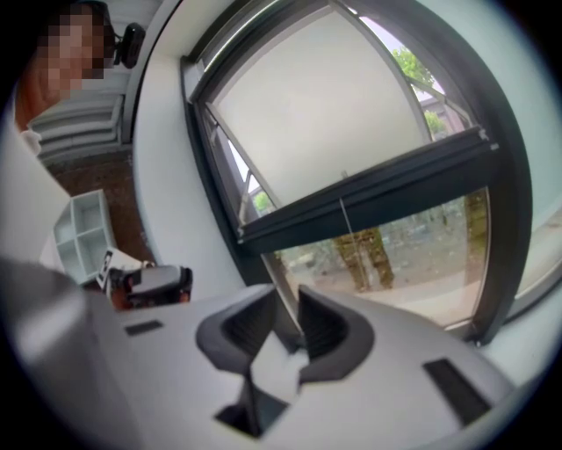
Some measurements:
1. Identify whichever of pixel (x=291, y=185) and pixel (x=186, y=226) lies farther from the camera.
Pixel (x=291, y=185).
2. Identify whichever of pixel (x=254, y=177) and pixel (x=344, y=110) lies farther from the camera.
Pixel (x=254, y=177).
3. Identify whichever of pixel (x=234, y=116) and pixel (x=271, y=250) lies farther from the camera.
Pixel (x=234, y=116).
